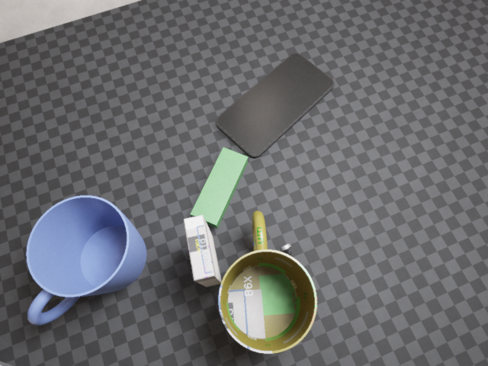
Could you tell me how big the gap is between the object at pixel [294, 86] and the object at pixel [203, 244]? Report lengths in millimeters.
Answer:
101 millimeters
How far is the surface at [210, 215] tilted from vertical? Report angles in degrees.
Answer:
90°
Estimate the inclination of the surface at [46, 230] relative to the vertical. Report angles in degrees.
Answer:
3°
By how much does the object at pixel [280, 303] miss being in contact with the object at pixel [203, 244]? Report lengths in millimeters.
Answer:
6 millimeters
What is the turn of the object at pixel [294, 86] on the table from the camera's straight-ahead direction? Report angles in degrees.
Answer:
46°
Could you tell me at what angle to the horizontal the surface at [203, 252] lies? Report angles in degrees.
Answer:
0°
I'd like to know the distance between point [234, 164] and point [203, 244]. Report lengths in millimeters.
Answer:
133 millimeters
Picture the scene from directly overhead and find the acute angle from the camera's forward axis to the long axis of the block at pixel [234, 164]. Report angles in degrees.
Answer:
24°
